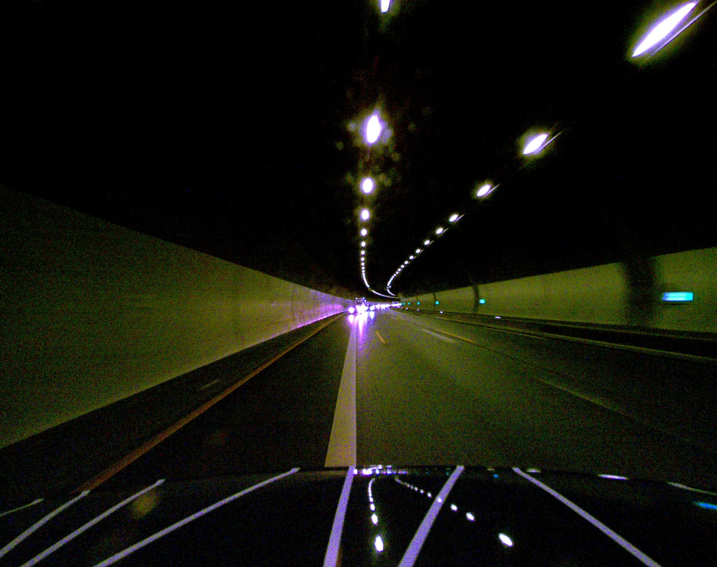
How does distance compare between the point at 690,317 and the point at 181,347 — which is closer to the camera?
the point at 181,347

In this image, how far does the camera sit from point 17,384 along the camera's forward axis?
380 cm

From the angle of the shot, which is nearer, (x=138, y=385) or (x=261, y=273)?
(x=138, y=385)

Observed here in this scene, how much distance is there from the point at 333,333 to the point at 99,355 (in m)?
13.0

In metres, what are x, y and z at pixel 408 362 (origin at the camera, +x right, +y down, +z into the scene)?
(1.44, 2.25, 8.90)

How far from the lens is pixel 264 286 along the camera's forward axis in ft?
47.1

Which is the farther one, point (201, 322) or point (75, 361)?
point (201, 322)

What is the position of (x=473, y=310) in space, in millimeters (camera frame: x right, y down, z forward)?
(12518, 3001, 34705)

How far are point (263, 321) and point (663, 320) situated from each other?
1666 cm

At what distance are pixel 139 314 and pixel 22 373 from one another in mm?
2354

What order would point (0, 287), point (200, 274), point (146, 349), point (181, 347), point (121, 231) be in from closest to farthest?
1. point (0, 287)
2. point (121, 231)
3. point (146, 349)
4. point (181, 347)
5. point (200, 274)

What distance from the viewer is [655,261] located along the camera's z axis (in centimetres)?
1338

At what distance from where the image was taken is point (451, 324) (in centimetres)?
2408

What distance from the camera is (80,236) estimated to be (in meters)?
4.75

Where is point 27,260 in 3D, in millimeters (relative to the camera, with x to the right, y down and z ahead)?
(-4227, -281, 4036)

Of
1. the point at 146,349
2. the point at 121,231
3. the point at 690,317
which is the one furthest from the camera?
the point at 690,317

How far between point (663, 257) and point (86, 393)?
1851 cm

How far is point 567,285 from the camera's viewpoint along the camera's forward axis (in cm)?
1920

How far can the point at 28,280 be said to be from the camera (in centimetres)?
408

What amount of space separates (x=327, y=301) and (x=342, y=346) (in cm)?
2986

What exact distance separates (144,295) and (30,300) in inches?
88.7

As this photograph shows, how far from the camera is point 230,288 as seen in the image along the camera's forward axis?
418 inches

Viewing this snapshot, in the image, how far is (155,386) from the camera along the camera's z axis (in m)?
6.19
